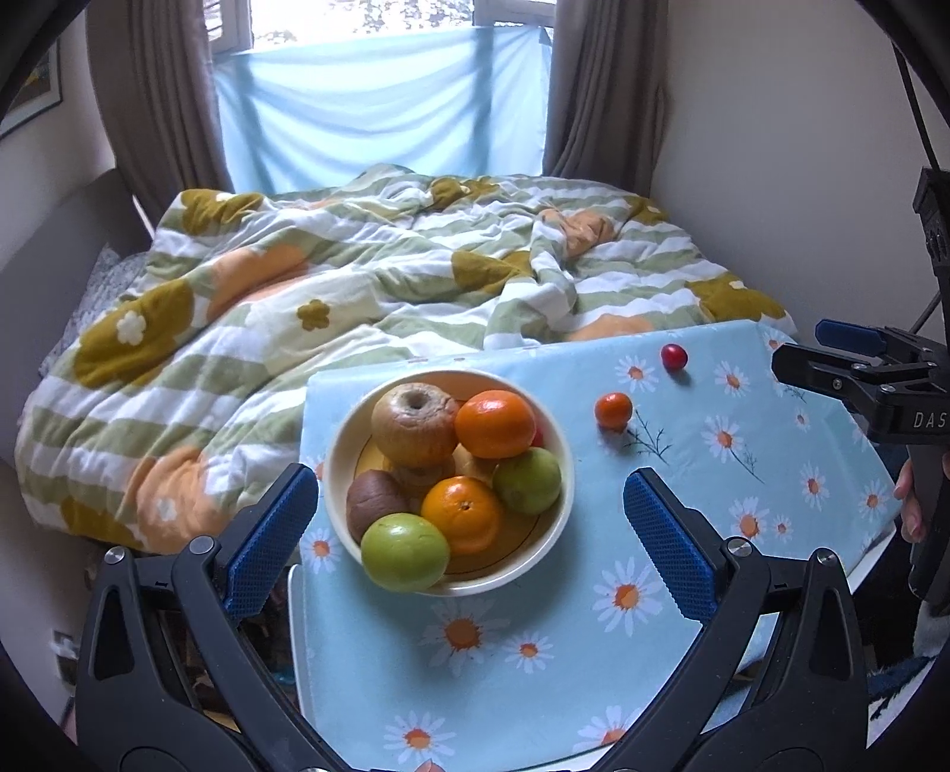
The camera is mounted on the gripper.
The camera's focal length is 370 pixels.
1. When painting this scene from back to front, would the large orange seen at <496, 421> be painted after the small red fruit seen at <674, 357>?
yes
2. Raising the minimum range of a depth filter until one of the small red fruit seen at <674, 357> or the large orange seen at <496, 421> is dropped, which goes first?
the large orange
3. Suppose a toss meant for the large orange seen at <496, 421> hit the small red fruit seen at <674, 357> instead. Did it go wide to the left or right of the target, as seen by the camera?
right
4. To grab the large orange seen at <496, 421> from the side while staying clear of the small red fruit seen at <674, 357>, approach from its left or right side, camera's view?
left
